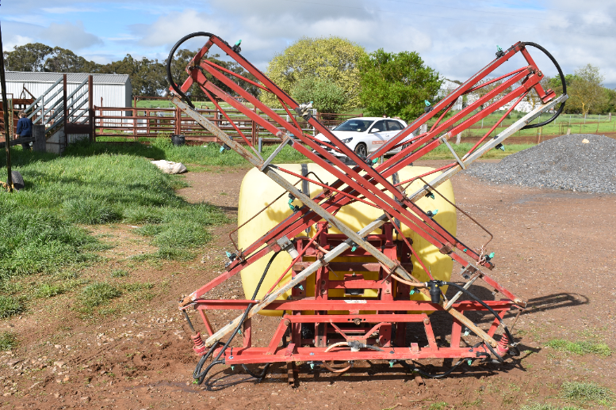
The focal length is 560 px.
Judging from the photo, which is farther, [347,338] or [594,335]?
[594,335]

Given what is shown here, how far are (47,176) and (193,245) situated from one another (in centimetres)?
594

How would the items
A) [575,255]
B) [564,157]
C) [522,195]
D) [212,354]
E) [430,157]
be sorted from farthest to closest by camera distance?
1. [430,157]
2. [564,157]
3. [522,195]
4. [575,255]
5. [212,354]

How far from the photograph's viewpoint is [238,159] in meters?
20.2

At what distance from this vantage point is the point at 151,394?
4489 mm

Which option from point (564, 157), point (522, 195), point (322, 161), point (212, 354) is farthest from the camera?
point (564, 157)

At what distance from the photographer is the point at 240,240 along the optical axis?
17.5 ft

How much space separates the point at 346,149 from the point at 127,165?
12298mm

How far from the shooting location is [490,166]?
19.9 m

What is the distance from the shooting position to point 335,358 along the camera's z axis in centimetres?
457

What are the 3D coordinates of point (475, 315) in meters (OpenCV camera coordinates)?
(1.95, 1.29, 6.55)

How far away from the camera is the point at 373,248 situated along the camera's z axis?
14.8 ft

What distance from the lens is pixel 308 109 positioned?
4.30 m

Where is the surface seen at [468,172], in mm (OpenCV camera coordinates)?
(5596, -1120, 19713)

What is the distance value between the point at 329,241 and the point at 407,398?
1502 mm

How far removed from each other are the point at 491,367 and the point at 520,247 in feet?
15.4

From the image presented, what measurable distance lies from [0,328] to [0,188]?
20.6ft

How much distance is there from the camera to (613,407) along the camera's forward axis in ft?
14.4

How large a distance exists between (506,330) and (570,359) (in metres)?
0.94

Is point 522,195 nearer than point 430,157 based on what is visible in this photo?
Yes

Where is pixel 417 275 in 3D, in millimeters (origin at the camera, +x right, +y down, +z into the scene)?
(1011, 649, 5190)

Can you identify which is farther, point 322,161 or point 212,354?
point 212,354

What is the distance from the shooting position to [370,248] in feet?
14.8
